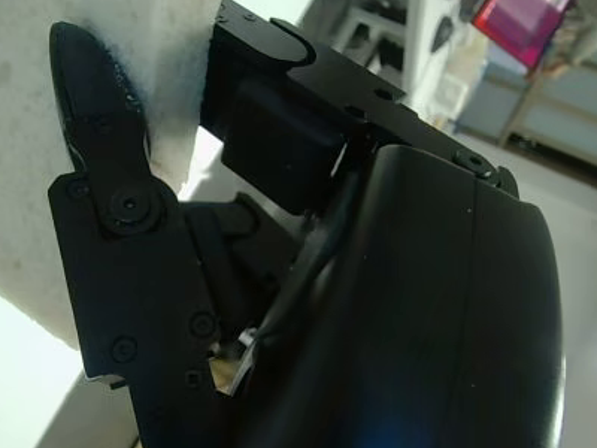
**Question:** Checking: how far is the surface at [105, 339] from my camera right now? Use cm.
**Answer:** approximately 7 cm

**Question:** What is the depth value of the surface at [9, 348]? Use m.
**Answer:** approximately 0.45 m

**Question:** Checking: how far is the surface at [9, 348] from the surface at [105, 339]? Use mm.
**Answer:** approximately 494 mm

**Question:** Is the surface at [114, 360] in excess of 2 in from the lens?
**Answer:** yes

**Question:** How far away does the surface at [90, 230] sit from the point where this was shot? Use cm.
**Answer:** approximately 7 cm

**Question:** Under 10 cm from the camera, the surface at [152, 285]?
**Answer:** yes

